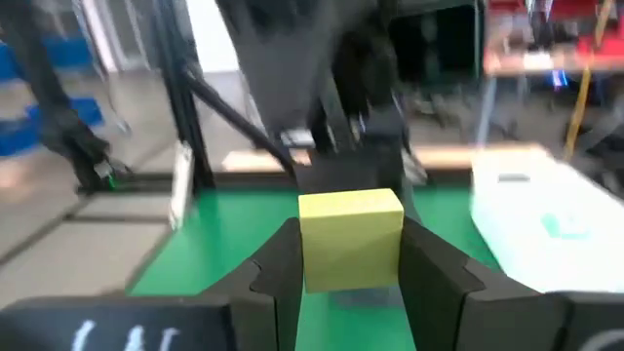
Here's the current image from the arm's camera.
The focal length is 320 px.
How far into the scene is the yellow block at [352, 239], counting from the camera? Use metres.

Approximately 0.095 metres.

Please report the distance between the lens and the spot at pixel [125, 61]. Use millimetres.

The spot at pixel [125, 61] sits about 4260 millimetres away.

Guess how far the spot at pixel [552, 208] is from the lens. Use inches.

It's roughly 18.1 inches from the lens.

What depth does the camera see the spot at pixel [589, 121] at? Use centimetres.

241.3 centimetres or so.

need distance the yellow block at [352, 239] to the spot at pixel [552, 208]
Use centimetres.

approx 49.9 centimetres

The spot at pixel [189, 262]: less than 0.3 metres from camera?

No

